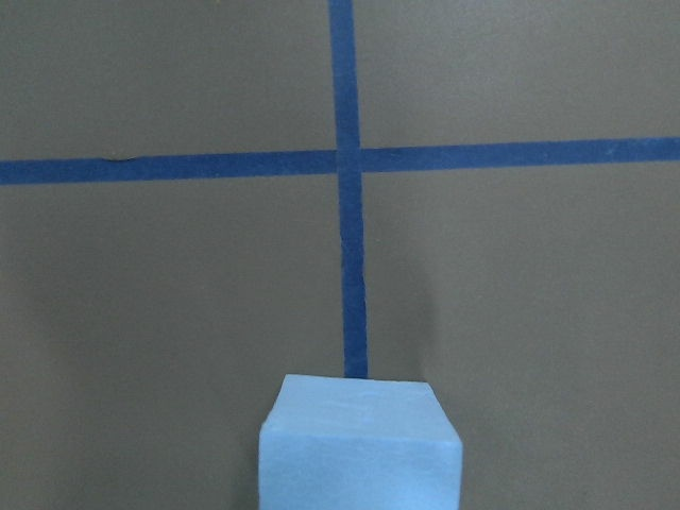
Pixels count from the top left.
depth reading for point (584,275) - 20.4 cm
estimated 3D distance, point (306,255) to point (584,275) - 11.6 cm
point (284,360) depth value - 20.4 cm
point (306,255) distance to camera - 20.3 cm
sensor-to-point (349,354) distance - 20.4 cm
point (642,89) camera distance - 20.2 cm
